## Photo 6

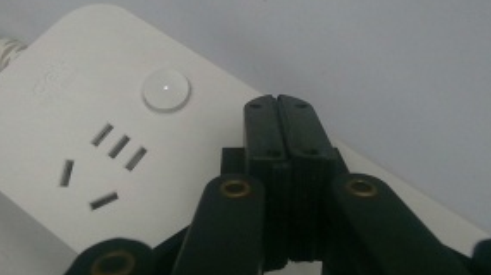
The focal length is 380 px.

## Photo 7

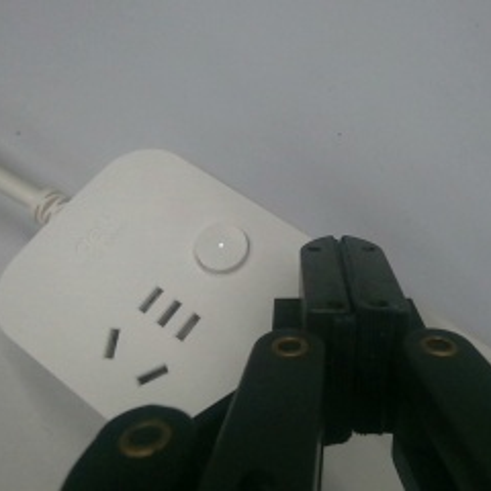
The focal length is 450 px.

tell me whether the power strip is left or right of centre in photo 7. left
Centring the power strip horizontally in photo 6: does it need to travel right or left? right
